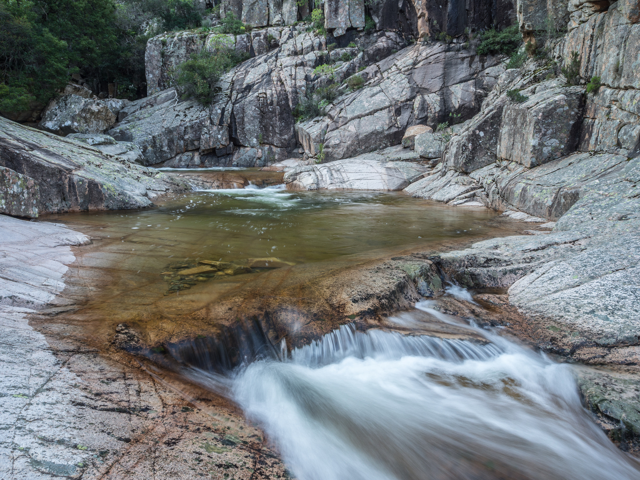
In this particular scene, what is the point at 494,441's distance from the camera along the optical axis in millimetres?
2568

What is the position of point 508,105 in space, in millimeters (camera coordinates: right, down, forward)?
(5483, -3905, 9789)

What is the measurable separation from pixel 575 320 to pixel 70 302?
16.3 feet

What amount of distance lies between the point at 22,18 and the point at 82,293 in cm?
1954

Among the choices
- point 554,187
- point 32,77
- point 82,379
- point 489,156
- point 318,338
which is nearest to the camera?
point 82,379

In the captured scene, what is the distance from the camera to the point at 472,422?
270 cm

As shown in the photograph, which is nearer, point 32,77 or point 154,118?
point 32,77

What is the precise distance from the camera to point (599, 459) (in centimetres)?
235

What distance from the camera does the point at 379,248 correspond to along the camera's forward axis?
18.4ft

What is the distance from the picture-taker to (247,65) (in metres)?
23.6

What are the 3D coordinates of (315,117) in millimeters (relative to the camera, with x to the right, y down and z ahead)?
(-270, -7307, 20094)

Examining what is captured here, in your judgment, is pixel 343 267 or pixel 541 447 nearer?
pixel 541 447

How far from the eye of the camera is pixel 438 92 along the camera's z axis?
18.0 metres

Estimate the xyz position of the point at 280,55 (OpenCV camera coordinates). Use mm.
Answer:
(-2702, -12733, 23234)

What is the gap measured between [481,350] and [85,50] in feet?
95.7

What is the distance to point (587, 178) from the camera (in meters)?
6.75

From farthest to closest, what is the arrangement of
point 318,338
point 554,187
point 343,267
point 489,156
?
point 489,156 > point 554,187 > point 343,267 > point 318,338

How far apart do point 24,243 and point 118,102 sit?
23100 millimetres

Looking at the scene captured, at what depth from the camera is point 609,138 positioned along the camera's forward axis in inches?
273

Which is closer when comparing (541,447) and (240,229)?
(541,447)

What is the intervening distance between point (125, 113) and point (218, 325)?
2512cm

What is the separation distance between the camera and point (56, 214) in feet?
25.7

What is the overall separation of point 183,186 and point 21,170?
503 cm
